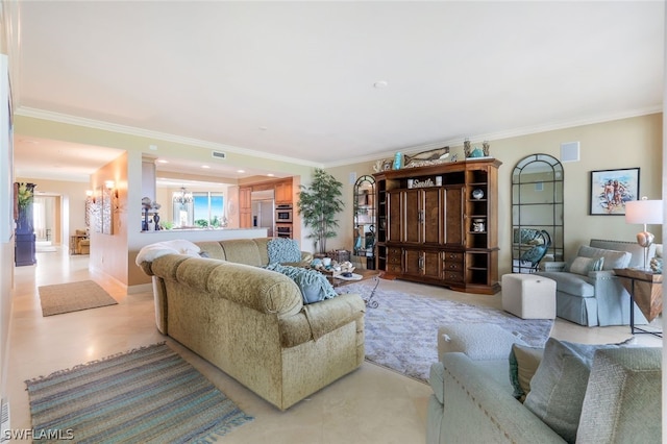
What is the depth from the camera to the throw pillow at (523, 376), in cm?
110.4
